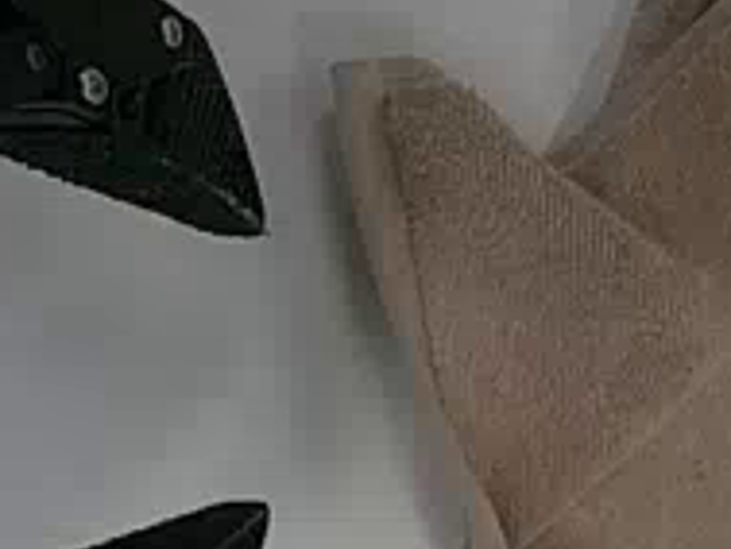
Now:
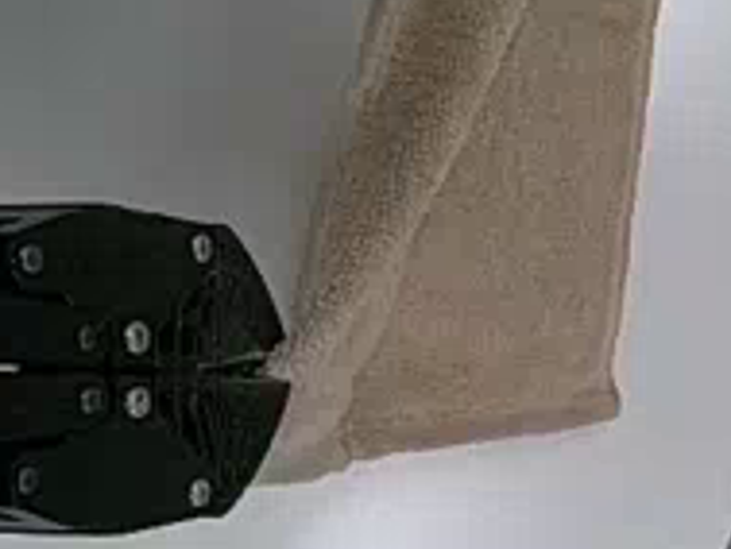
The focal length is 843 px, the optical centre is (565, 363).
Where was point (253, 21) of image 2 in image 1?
[304, 235]
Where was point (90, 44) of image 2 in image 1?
[90, 266]
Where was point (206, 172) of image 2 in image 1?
[223, 419]
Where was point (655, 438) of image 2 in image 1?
out of view
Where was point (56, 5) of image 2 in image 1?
[51, 221]
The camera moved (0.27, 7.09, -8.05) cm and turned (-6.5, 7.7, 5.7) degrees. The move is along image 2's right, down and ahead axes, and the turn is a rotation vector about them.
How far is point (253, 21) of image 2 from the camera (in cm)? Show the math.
In image 1: (304, 235)
Lens distortion: small
With the camera's turn undone = (304, 235) rotated by (6.5, -7.7, -5.7) degrees = (148, 160)
Shift in y = 160 - 21 = 139 px
Pixels from centre = 160 - 363 = -203 px
Depth = (focal length * move down - pixels from centre * move ahead) / shift = (843 * 7.09 - (-203) * (-8.05)) / 139 = (5976.87 - 1634.15) / 139 = 4342.72 / 139 = 31.2 cm
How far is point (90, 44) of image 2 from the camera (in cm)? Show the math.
In image 1: (90, 266)
Lens distortion: small
With the camera's turn undone = (90, 266) rotated by (6.5, -7.7, -5.7) degrees = (-96, 213)
Shift in x = -96 - 90 = -186 px
Pixels from centre = -96 - 565 = -661 px
Depth = (focal length * move right - pixels from centre * move ahead) / shift = (843 * 0.27 - (-661) * (-8.05)) / (-186) = (227.61 - 5321.05) / (-186) = -5093.44 / (-186) = 27.4 cm
